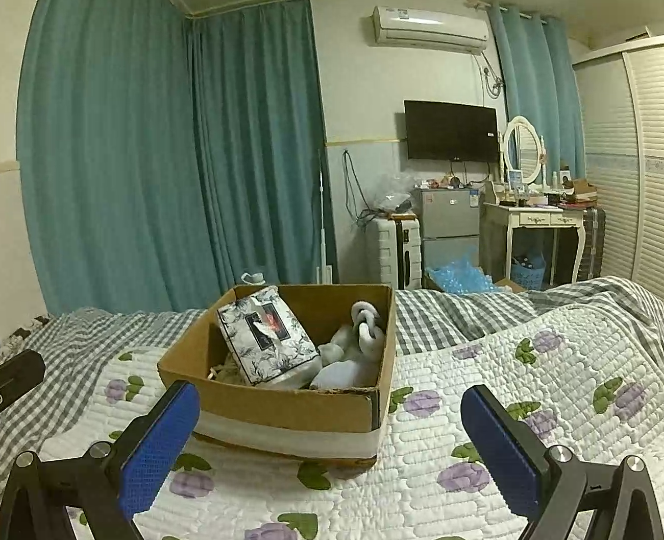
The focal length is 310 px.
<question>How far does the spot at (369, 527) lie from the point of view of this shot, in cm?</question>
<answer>19.7 cm.</answer>
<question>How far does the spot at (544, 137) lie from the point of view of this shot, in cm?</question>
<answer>192.0 cm.</answer>
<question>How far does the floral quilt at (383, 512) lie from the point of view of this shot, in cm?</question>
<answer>21.2 cm.</answer>
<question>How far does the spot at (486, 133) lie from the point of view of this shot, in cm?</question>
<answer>194.6 cm.</answer>
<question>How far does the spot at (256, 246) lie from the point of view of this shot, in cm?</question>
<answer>227.3 cm.</answer>
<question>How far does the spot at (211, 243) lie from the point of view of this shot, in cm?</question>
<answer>217.3 cm.</answer>
